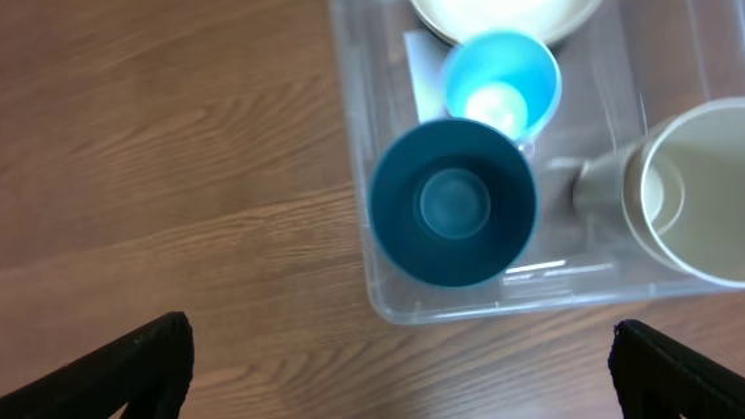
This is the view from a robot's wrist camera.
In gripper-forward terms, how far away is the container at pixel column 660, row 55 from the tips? It's 34.7cm.
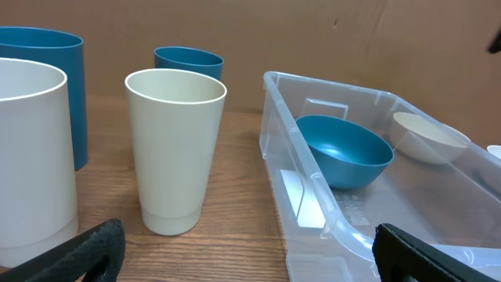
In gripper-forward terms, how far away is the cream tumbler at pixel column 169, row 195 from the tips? It's 13.0cm.
